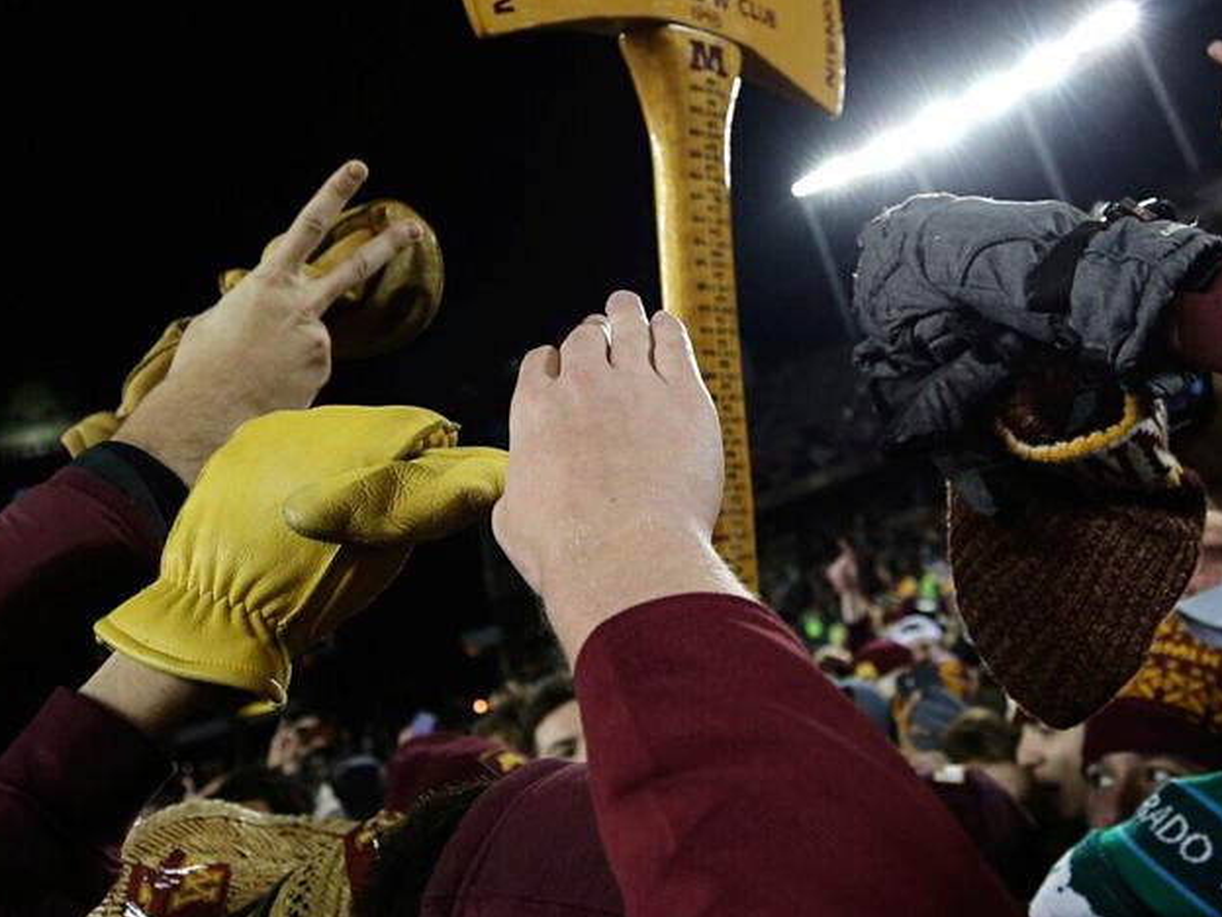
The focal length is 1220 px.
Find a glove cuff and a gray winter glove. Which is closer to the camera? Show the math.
Glove cuff: pixel (198, 639), depth: about 63.7 cm
Gray winter glove: pixel (1007, 304), depth: about 72.3 cm
Depths: 63.7 < 72.3
Answer: glove cuff
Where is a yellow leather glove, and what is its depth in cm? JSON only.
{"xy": [281, 567], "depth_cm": 64.1}
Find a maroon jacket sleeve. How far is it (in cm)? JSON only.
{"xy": [776, 829], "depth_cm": 40.0}
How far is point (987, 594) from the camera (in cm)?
86.1
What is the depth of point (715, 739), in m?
0.421
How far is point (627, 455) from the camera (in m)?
0.520
